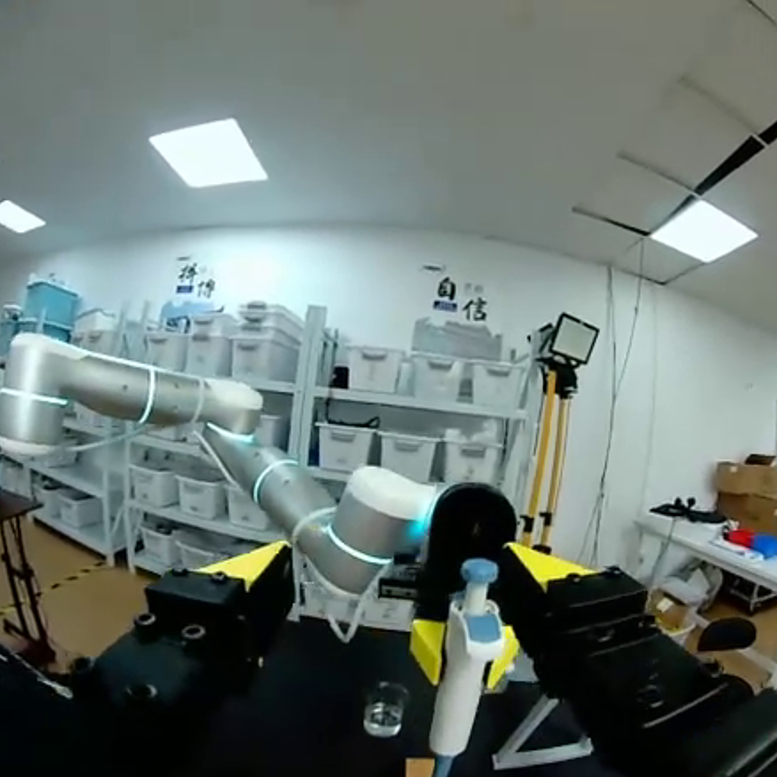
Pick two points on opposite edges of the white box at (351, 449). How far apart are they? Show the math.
Physical span ≈ 24.8 cm
Edge pixels: (321, 445), (370, 452)
Apparent span = √((370 - 321)² + (452 - 445)²) = 49 px
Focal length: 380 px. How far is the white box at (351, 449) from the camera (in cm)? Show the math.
Distance = focal length · physical span / apparent span = 380 · 24.8 / 49 = 192.3 cm
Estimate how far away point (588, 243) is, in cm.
222.3
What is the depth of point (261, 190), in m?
2.030
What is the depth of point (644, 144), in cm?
111.5
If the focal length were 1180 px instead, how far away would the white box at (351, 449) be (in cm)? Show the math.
Distance = focal length · physical span / apparent span = 1180 · 24.8 / 49 = 597.2 cm
